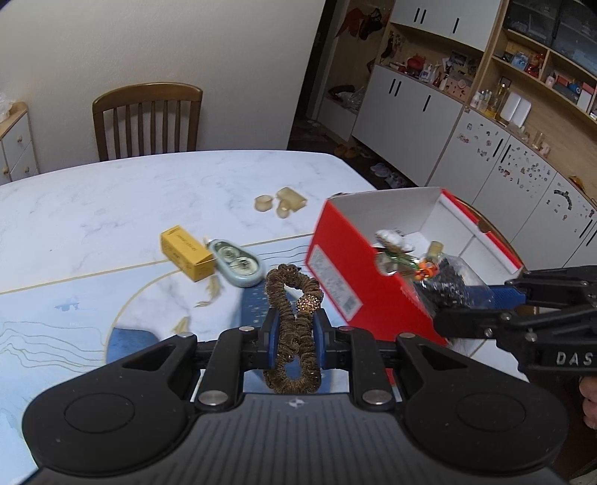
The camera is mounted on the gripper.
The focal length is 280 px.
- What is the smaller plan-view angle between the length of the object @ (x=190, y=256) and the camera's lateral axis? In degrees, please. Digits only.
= 34
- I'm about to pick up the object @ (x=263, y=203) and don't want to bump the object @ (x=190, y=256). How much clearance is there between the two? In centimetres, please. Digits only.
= 14.6
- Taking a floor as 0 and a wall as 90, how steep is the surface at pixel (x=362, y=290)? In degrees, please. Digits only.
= 90
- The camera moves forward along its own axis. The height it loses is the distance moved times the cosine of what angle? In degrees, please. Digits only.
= 49
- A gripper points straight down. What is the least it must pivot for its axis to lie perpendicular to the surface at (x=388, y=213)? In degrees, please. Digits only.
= 87
